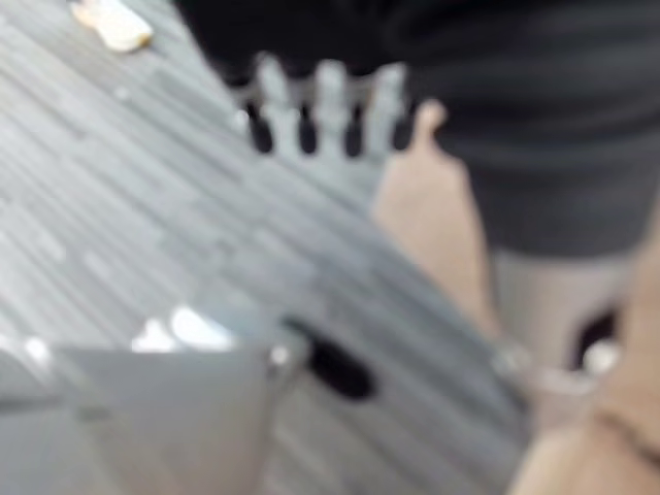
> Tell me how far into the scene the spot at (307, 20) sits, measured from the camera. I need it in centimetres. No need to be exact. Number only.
8
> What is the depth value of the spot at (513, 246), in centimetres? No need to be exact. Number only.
14
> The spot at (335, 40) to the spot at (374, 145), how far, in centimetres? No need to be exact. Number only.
58
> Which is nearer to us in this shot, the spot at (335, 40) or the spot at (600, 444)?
spot at (335, 40)
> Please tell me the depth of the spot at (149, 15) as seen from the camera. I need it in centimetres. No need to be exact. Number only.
80
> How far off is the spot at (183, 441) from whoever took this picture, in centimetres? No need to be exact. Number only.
17
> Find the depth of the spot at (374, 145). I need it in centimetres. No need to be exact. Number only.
63
